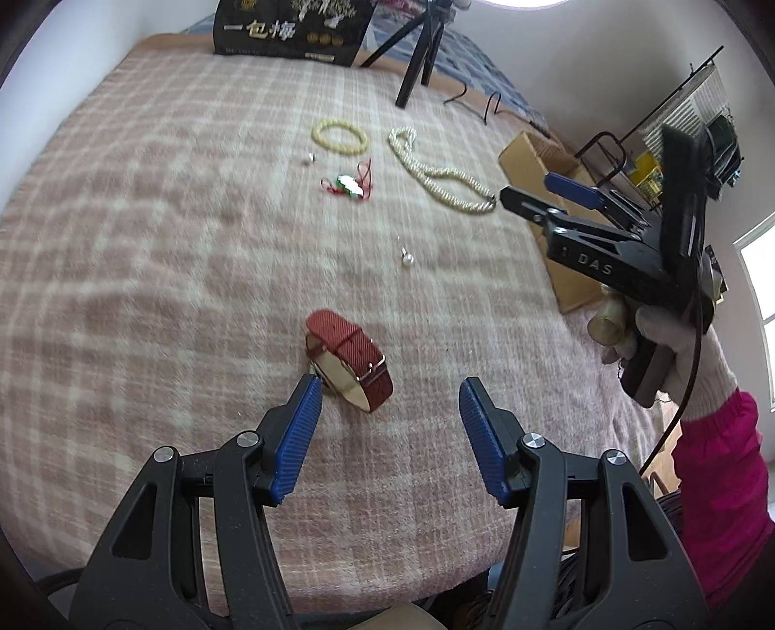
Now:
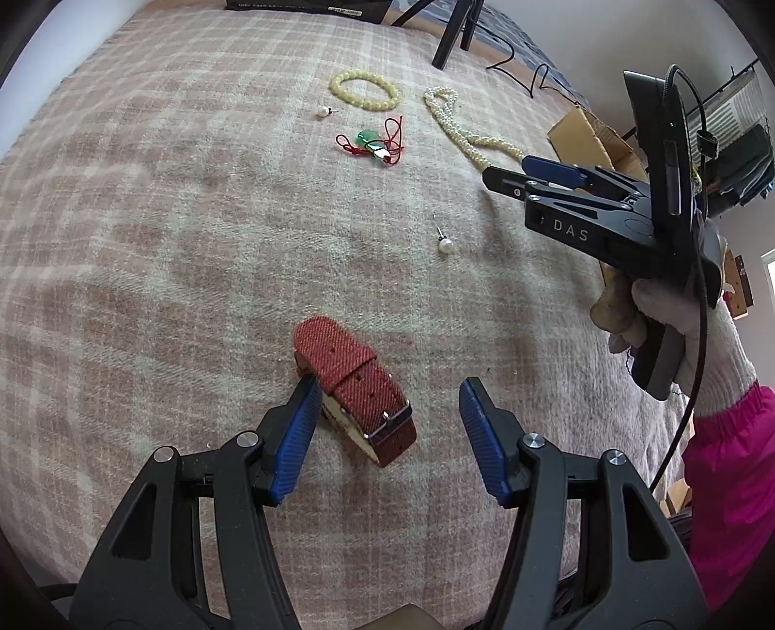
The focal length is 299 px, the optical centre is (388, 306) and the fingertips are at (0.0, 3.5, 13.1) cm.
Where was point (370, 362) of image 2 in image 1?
[357, 334]
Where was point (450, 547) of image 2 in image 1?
[433, 495]
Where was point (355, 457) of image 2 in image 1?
[351, 416]
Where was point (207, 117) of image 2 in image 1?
[217, 164]
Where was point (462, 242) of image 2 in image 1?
[421, 256]
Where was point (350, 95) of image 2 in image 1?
[329, 142]
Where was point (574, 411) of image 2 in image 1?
[528, 384]
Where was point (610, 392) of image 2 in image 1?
[562, 370]
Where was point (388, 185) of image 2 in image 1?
[362, 217]
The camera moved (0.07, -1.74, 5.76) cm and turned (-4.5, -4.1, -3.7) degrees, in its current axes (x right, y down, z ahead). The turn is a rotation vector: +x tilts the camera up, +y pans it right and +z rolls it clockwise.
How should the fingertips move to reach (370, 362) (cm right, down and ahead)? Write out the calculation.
In image 1: (357, 334)
Lens distortion: small
Without the rotation = (357, 334) rotated by (4.5, 4.1, 3.7) degrees = (378, 309)
Parallax in y = 309 − 362 = -53 px
Pixels from centre = 309 − 306 = 3 px
Depth = (focal length × move down − pixels from centre × move ahead) / parallax = (299 × (-1.74) − 3 × 5.76) / (-53) = (-520.26 − 17.28) / (-53) = -537.54 / (-53) = 10.1 cm
Right of the camera = (x − centre x) × depth / focal length = (370 − 388) × 10.1 / 299 = -0.6 cm
Down from the camera = (y − centre y) × depth / focal length = (362 − 306) × 10.1 / 299 = 1.9 cm
Offset = (right, down, depth) − fingertips = (-0.6, 1.9, 10.1) − (0.0, 3.5, 13.1) = (-0.6, -1.6, -3.0) cm
Between the fingers? no
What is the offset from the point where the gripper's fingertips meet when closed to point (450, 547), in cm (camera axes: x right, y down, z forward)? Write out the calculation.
In image 1: (433, 495)
Lens distortion: too large to triangulate
Depth ≈ 12.6 cm
Right of the camera ≈ 3.5 cm
Down from the camera ≈ 13.8 cm
Offset = (right, down, depth) − fingertips = (3.5, 13.8, 12.6) − (0.0, 3.5, 13.1) = (3.5, 10.3, -0.5) cm
Between the fingers? no
